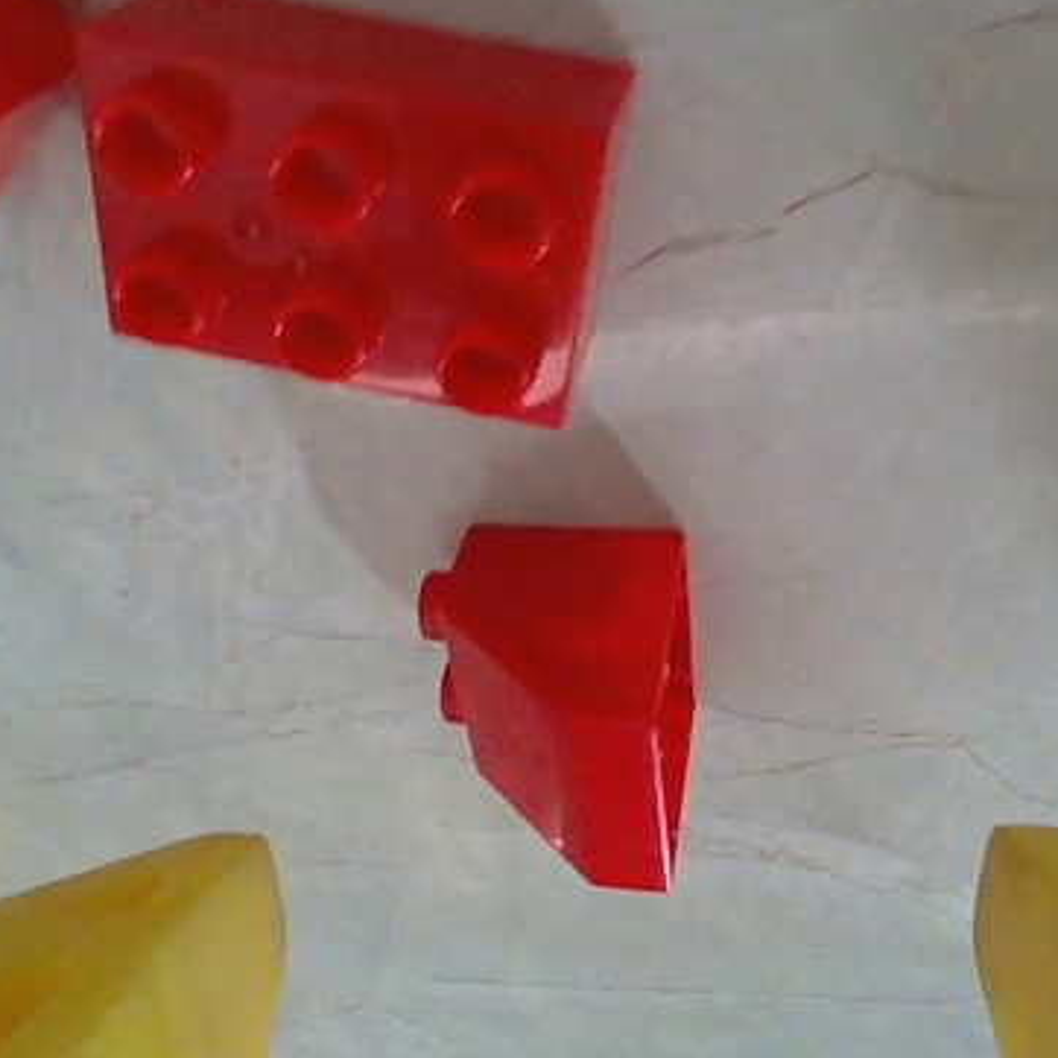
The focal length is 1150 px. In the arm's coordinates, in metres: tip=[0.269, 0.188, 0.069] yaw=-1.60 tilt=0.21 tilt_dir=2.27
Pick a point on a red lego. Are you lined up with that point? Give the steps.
Red lego: pixel (565, 621)
Going straight down, the gripper lands at: (694, 477)
Offset right in the picture: about -0.013 m
Offset up in the picture: about -0.010 m
Picture right, in the arm's axes = (cos(yaw), sin(yaw)) = (cos(-1.60), sin(-1.60)) = (-0.029, -1.000)
Picture up, in the arm's axes = (-sin(yaw), cos(yaw)) = (1.000, -0.029)
Move = offset right * picture right + offset up * picture up = -0.013 * (-0.029, -1.000) + (-0.010) * (1.000, -0.029) = (-0.010, 0.013) m
Target = tip + move = (0.269, 0.188) + (-0.010, 0.013) = (0.259, 0.201) m
Length of the move = sqrt((-0.010)^2 + 0.013^2) = 0.016 m
Lined up (within 0.02 m)? 0.016 < 0.02, so yes
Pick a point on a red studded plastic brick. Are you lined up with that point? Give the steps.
Red studded plastic brick: pixel (343, 197)
Going straight down, the gripper lands at: (694, 477)
Offset right in the picture: about -0.030 m
Offset up in the picture: about 0.043 m
Picture right, in the arm's axes = (cos(yaw), sin(yaw)) = (cos(-1.60), sin(-1.60)) = (-0.029, -1.000)
Picture up, in the arm's axes = (-sin(yaw), cos(yaw)) = (1.000, -0.029)
Move = offset right * picture right + offset up * picture up = -0.030 * (-0.029, -1.000) + 0.043 * (1.000, -0.029) = (0.044, 0.029) m
Target = tip + move = (0.269, 0.188) + (0.044, 0.029) = (0.313, 0.217) m
Length of the move = sqrt(0.044^2 + 0.029^2) = 0.053 m
Lined up (within 0.02 m)? 0.053 >= 0.02, so no
